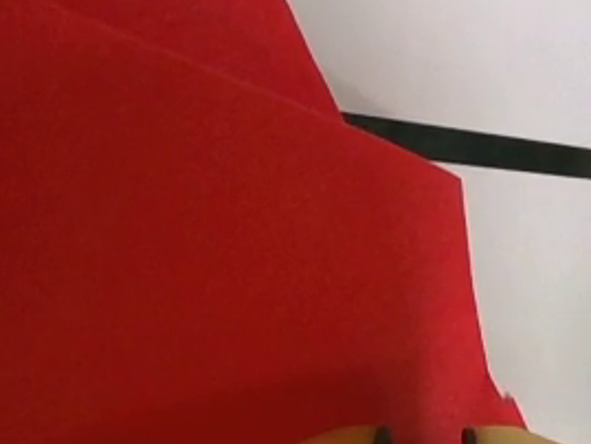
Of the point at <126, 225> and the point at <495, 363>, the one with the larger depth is the point at <495, 363>.
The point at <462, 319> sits 4 in from the camera.
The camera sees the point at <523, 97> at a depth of 4 in.
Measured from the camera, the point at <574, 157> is 4 in away.
